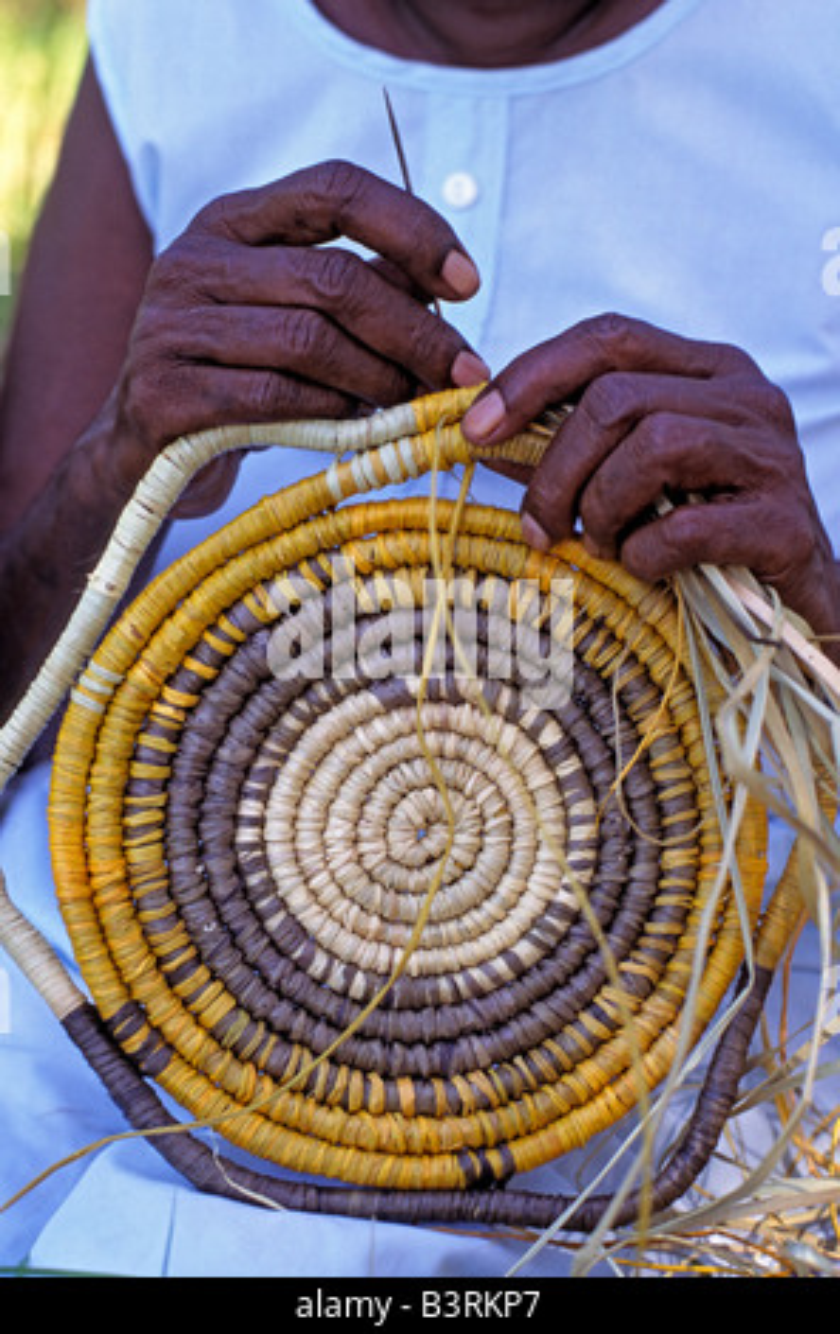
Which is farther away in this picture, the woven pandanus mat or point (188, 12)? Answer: point (188, 12)
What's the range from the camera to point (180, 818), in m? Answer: 0.63 m
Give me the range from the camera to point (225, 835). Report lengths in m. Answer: 0.63 m
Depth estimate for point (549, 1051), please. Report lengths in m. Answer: 0.63 m
